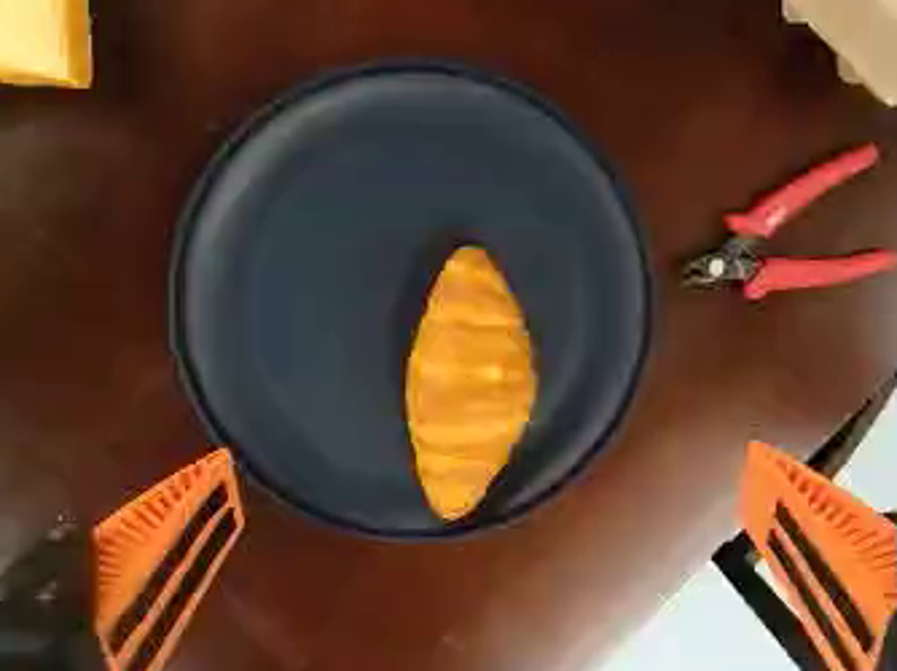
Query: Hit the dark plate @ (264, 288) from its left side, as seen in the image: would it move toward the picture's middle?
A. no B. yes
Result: B
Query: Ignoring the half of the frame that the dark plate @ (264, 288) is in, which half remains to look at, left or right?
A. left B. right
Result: B
